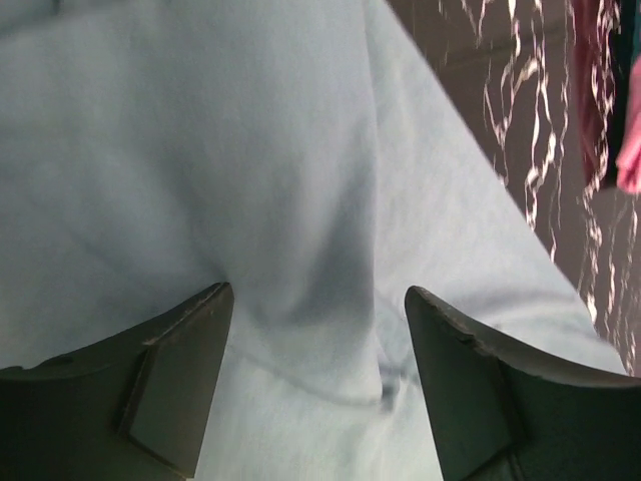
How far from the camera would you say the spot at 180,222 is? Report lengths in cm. 14 centimetres
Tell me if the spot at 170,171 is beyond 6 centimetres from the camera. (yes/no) yes
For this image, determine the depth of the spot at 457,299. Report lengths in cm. 23 centimetres
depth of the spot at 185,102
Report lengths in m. 0.13 metres
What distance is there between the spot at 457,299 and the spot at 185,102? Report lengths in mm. 181 millimetres
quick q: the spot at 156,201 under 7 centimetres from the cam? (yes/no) no
